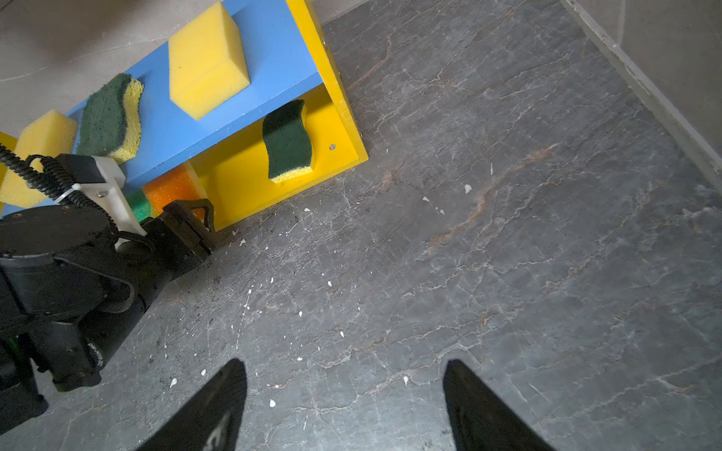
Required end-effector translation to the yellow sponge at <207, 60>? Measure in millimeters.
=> 125 to the left / 110 up / 217 forward
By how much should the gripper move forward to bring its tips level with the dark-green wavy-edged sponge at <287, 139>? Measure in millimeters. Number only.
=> 317
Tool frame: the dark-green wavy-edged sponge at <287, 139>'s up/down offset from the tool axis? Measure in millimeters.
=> 26 up
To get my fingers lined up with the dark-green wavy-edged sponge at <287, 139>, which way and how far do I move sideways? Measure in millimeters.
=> 79 to the left
